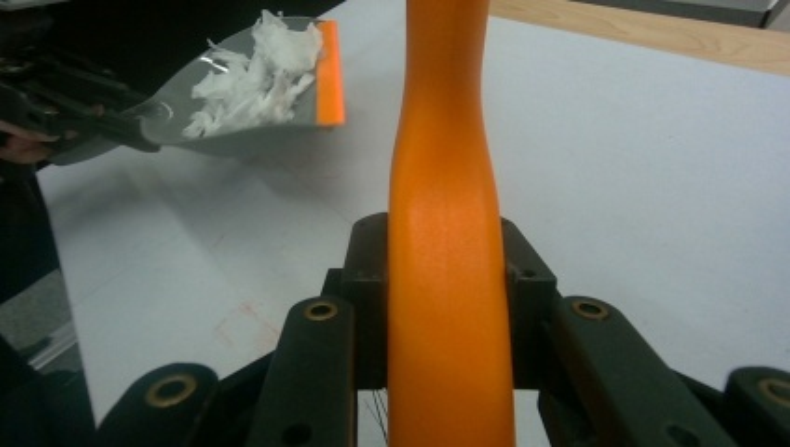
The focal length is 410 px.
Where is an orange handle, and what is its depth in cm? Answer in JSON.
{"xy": [448, 375], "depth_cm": 7.1}
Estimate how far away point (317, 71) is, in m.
0.279
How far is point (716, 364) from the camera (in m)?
0.187
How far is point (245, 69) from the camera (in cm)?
31.1
